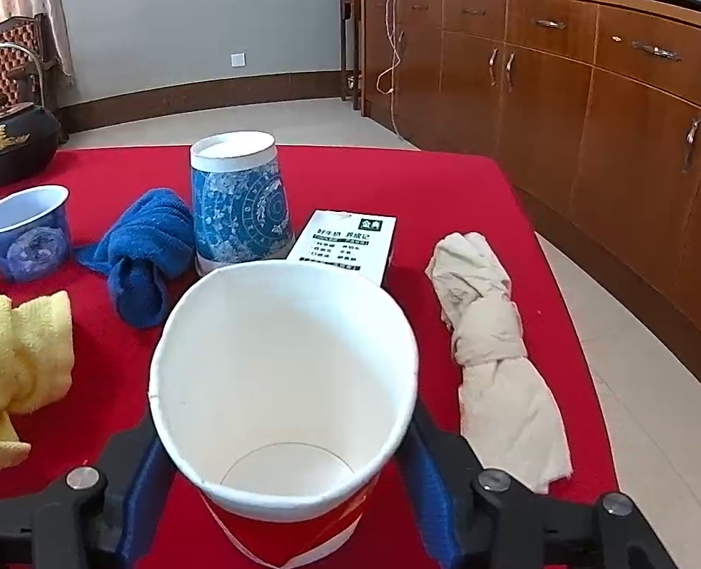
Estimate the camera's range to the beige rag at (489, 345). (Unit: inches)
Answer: Somewhere near 7.5 in.
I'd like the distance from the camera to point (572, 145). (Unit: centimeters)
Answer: Looks like 107.4 cm.
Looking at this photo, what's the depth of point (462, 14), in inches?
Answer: That's 52.4 in.
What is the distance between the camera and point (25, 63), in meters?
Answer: Roughly 1.720 m from the viewpoint.
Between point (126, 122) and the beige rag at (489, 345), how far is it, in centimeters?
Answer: approx 277.0 cm
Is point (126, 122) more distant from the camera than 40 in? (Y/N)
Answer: Y
